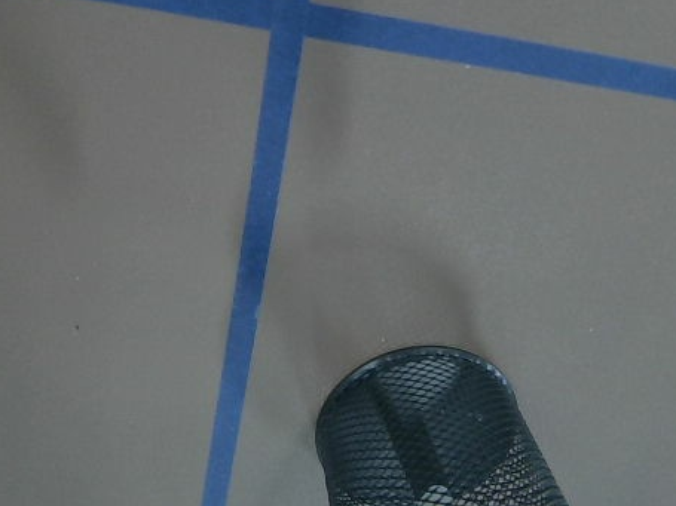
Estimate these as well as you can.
The surface at (614, 106) has a depth from the camera of 23cm.
Of the surface at (124, 453) and the surface at (235, 128), the one with the larger depth is the surface at (124, 453).
The straight-line distance between the surface at (614, 106) and the surface at (351, 205) is 9cm.
The depth of the surface at (502, 172) is 24cm.
In this image, the depth of the surface at (95, 294) is roughly 24cm.
In camera coordinates, the surface at (336, 435) has a depth of 25cm.
The distance from the camera to the surface at (351, 205) is 24cm.
Between the surface at (124, 453) and the surface at (235, 128), the distance is 14cm.
